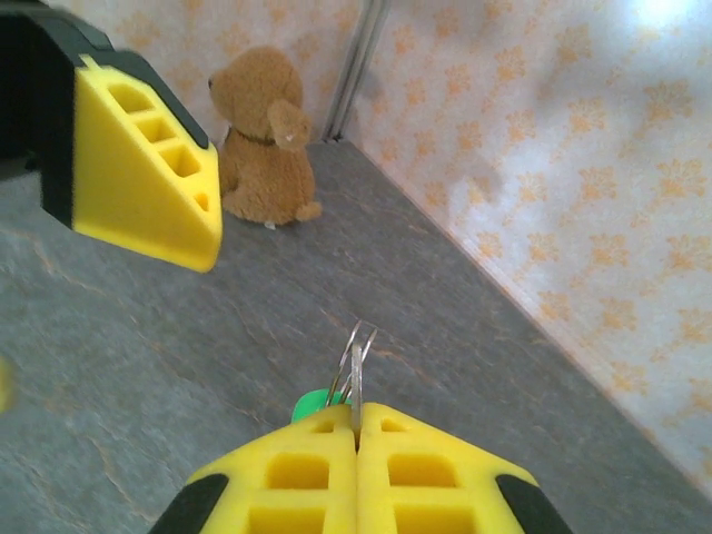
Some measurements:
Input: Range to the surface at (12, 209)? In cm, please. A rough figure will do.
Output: 52 cm from the camera.
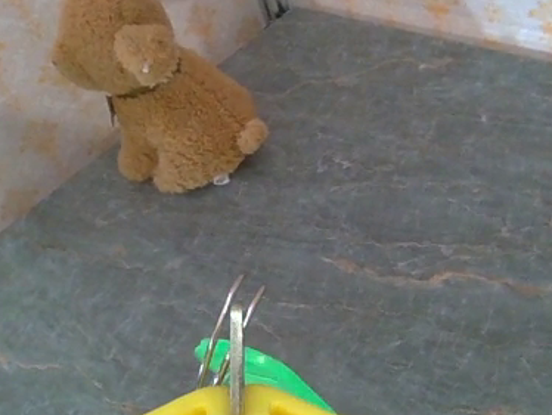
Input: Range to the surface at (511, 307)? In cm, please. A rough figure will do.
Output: 42 cm from the camera.
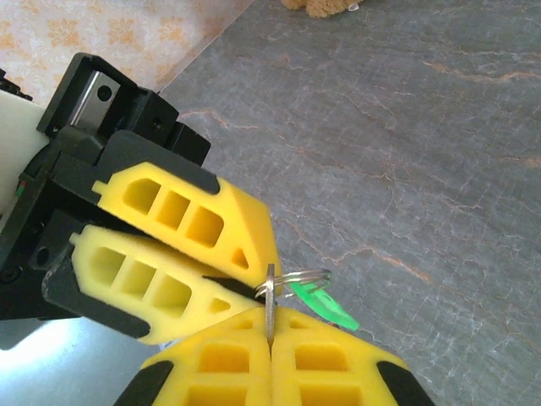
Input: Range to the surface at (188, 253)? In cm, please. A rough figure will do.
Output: 10 cm from the camera.
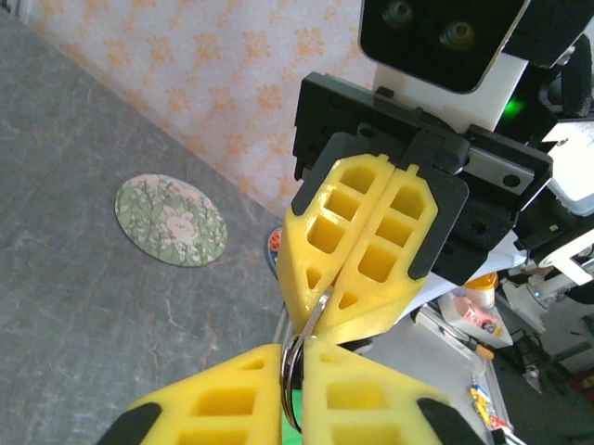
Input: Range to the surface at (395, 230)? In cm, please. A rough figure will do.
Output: 12 cm from the camera.
